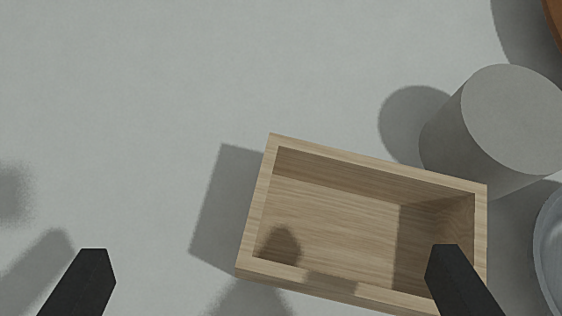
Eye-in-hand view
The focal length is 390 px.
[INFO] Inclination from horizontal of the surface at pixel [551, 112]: 0°
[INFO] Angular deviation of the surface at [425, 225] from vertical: 90°
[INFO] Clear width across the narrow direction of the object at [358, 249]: 4 cm
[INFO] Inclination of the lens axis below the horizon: 67°
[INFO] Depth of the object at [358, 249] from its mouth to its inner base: 3 cm
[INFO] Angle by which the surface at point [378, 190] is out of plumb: 0°
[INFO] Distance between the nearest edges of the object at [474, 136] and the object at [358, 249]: 1 cm
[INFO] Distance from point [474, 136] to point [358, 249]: 7 cm
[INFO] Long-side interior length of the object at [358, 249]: 8 cm
